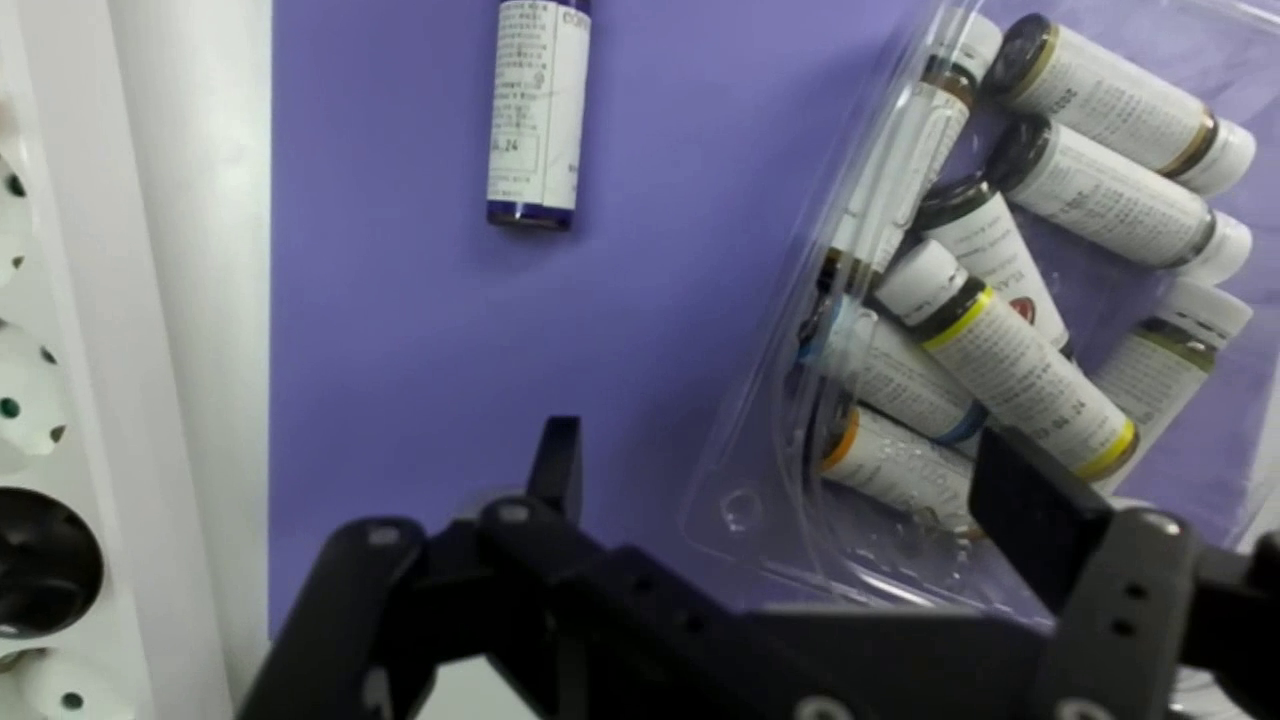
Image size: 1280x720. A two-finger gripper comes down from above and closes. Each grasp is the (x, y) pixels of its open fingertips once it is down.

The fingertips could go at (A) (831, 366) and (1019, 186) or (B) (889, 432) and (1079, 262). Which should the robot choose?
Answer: B

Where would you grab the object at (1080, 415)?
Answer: [[939, 419], [1053, 299]]

